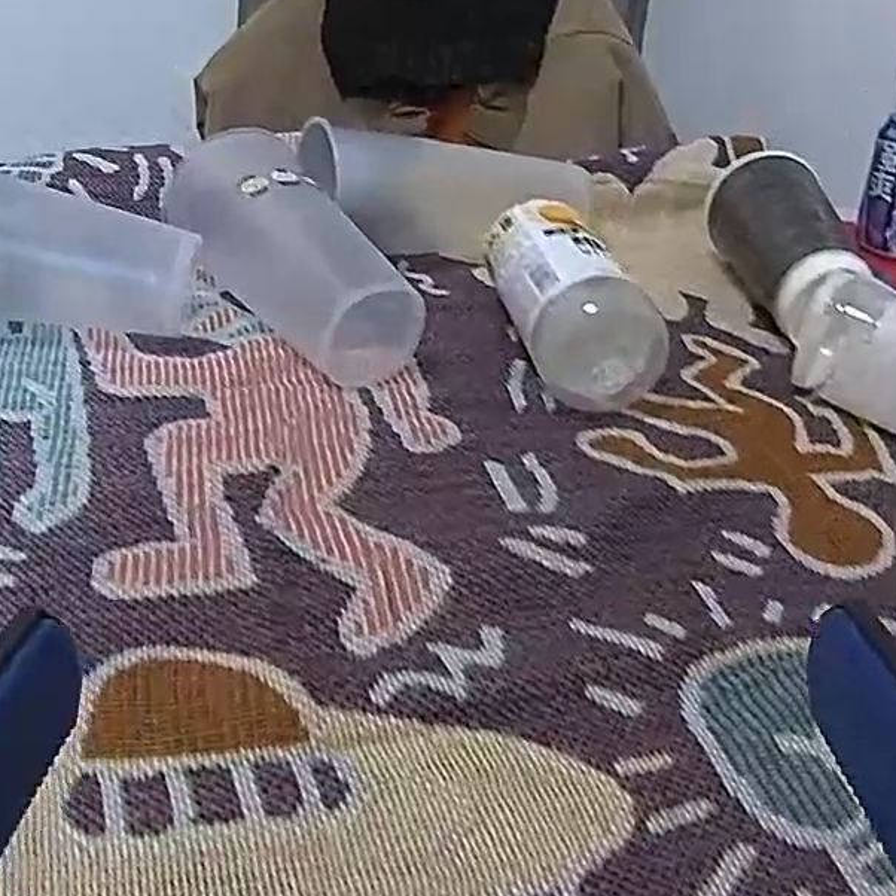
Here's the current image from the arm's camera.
teleop here, will the frosted cup at 277,237 fit between the pads at 10 centimeters open?
1) Yes 2) No
1)
